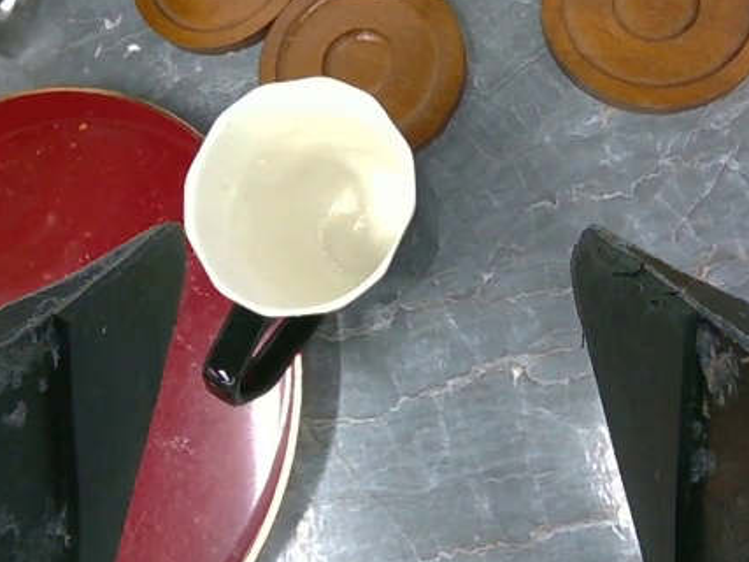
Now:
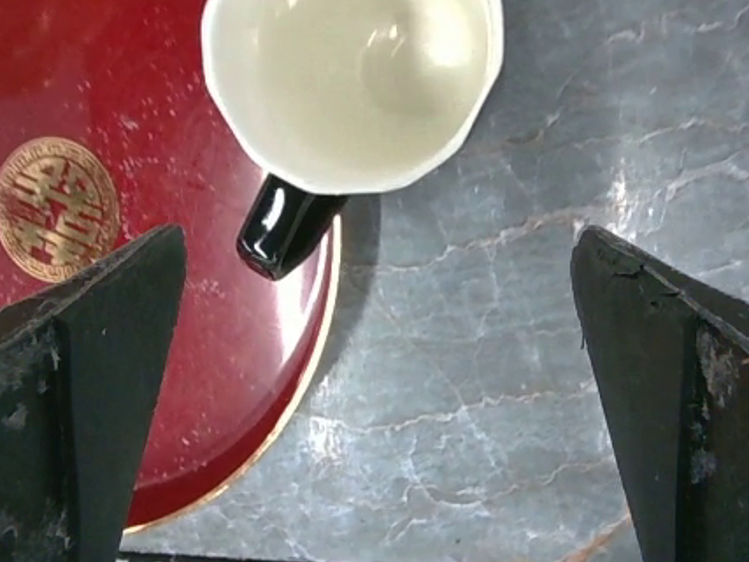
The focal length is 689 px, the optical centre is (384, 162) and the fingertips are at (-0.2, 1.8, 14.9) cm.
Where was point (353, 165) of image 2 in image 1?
[307, 297]
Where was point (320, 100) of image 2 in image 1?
[282, 254]
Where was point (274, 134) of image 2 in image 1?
[240, 272]
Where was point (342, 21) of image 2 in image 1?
[304, 194]
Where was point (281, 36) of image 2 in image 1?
[251, 200]
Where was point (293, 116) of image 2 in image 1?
[258, 262]
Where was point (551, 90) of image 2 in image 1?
[485, 252]
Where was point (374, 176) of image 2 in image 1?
[323, 301]
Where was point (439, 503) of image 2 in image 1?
out of view
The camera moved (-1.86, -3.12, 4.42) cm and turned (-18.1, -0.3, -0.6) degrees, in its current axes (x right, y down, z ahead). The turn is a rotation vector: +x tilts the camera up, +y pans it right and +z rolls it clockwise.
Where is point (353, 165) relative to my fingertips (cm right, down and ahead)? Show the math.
In image 1: (307, 297)
Lens distortion: small
With the camera's turn undone = (307, 297) rotated by (18.1, 0.3, 0.6) degrees = (311, 76)
Shift in y = 76 - 165 = -89 px
Pixels from centre = 76 - 162 = -86 px
Depth = (focal length × move down - pixels from centre × move ahead) / shift = (689 × (-3.12) - (-86) × 4.42) / (-89) = (-2149.68 - (-380.12)) / (-89) = -1769.56 / (-89) = 19.9 cm
Right of the camera = (x - centre x) × depth / focal length = (353 - 384) × 19.9 / 689 = -0.9 cm
Down from the camera = (y - centre y) × depth / focal length = (165 - 162) × 19.9 / 689 = 0.1 cm
From the fingertips = (right, down, depth) - fingertips = (-0.9, 0.1, 19.9) - (-0.2, 1.8, 14.9) = (-0.7, -1.7, 5.0) cm
Is that point where the fingertips would close? no
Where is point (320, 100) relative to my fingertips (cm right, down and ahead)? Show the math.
In image 1: (282, 254)
Lens distortion: small
With the camera's turn undone = (282, 254) rotated by (18.1, 0.3, 0.6) degrees = (285, 33)
Shift in y = 33 - 100 = -67 px
Pixels from centre = 33 - 162 = -129 px
Depth = (focal length × move down - pixels from centre × move ahead) / shift = (689 × (-3.12) - (-129) × 4.42) / (-67) = (-2149.68 - (-570.18)) / (-67) = -1579.5 / (-67) = 23.6 cm
Right of the camera = (x - centre x) × depth / focal length = (320 - 384) × 23.6 / 689 = -2.2 cm
Down from the camera = (y - centre y) × depth / focal length = (100 - 162) × 23.6 / 689 = -2.1 cm
From the fingertips = (right, down, depth) - fingertips = (-2.2, -2.1, 23.6) - (-0.2, 1.8, 14.9) = (-2.0, -3.9, 8.7) cm
Is that point where the fingertips would close? no
